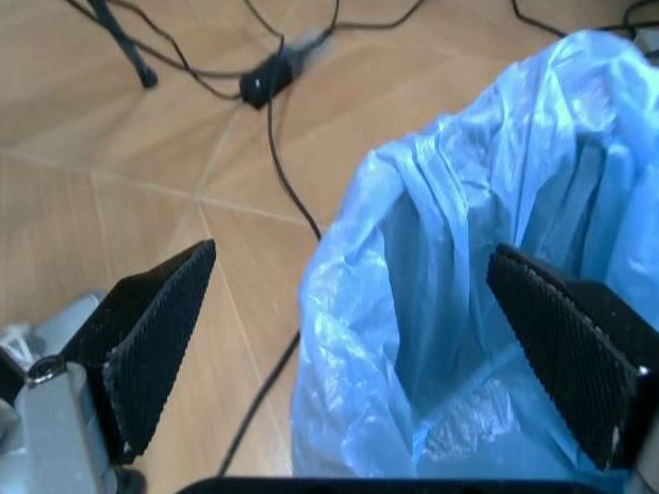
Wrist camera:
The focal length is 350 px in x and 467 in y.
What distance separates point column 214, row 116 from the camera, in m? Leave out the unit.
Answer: 0.646
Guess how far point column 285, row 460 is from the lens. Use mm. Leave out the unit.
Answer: 368
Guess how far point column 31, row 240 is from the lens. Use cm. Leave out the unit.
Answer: 52.5
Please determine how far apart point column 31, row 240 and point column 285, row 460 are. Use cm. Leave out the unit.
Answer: 48.1
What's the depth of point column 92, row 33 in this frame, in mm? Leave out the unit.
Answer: 819
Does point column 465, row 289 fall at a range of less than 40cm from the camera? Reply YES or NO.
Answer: YES
